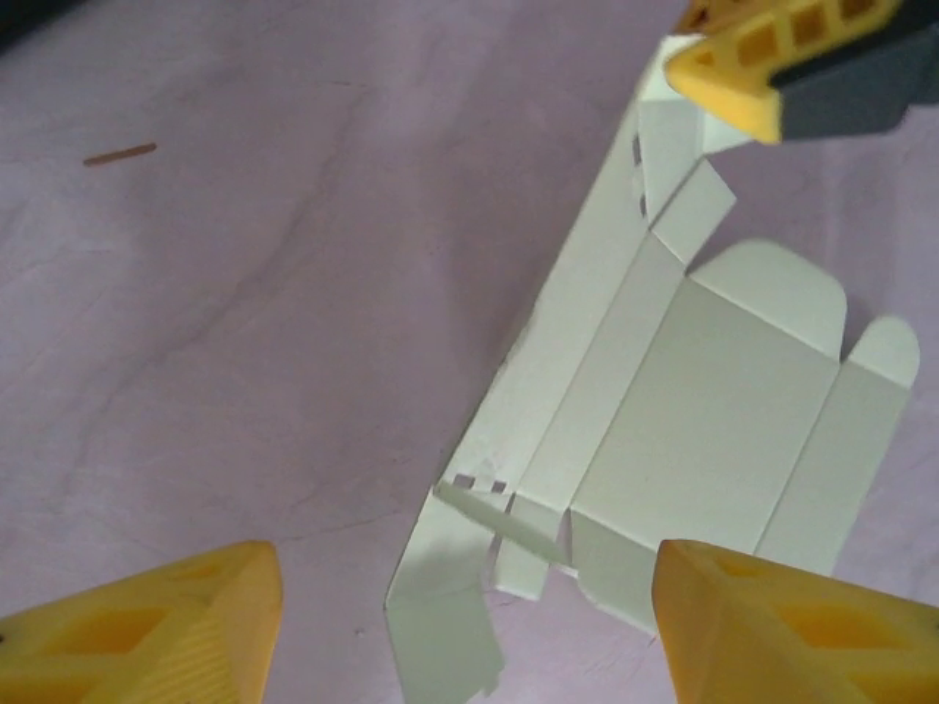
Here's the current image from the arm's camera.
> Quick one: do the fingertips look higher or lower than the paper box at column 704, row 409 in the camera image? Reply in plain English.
The fingertips are lower in the camera image.
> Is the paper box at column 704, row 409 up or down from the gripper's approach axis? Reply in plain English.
Move down.
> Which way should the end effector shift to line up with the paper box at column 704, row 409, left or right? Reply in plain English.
That's right.
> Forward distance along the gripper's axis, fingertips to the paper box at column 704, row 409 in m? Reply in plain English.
I'd say 0.204 m.
